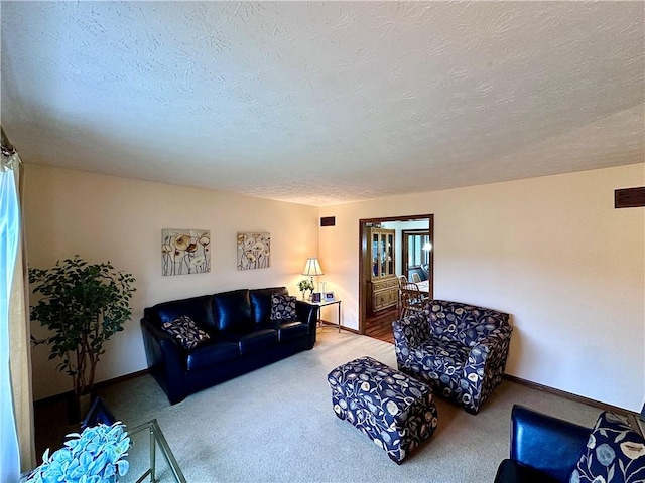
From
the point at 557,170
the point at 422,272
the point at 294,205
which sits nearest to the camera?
the point at 557,170

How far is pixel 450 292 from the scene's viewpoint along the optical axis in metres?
3.72

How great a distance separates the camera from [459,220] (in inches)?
144

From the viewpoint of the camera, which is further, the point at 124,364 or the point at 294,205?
the point at 294,205

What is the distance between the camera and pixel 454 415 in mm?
2510

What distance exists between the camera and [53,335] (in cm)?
271

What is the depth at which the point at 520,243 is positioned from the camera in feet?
10.3

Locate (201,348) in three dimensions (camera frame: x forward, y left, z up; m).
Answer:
(2.87, 1.31, -1.16)

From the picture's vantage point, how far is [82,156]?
2.36 metres

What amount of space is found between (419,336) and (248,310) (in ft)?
7.74

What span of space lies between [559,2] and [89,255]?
157 inches

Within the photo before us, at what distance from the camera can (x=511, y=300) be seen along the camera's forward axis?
3.21m

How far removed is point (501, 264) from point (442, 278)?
75cm

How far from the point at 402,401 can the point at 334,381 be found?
2.13 feet

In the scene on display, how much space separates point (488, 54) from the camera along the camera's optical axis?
1.09 m

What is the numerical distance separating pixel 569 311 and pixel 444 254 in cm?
142

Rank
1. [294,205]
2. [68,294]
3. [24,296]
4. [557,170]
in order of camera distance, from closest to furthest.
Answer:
[24,296] < [68,294] < [557,170] < [294,205]

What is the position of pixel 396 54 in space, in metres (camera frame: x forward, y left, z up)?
(1.09, -0.30, 0.76)

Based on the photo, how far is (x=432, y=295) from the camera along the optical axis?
3906 millimetres

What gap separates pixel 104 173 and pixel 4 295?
2.01 m

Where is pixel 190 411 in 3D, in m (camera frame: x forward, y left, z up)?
(2.55, 1.26, -1.63)

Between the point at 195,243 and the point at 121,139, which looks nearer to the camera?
the point at 121,139

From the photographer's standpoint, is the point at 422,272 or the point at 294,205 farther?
the point at 422,272
